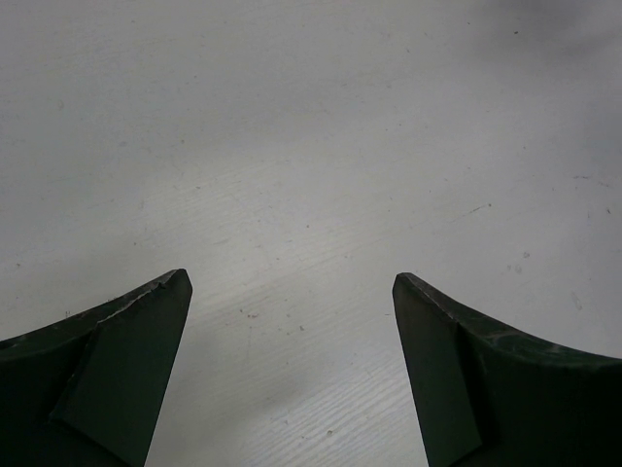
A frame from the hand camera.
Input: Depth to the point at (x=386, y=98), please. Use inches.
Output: 12.8 inches.
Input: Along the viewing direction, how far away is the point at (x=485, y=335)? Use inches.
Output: 3.3 inches.
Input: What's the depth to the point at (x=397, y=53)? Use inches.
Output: 13.5 inches.
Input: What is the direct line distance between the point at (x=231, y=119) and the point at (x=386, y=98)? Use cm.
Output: 13.3 centimetres.
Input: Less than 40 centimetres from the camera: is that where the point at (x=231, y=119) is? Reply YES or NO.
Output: YES.
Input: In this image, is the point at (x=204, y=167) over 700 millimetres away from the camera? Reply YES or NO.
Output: NO.
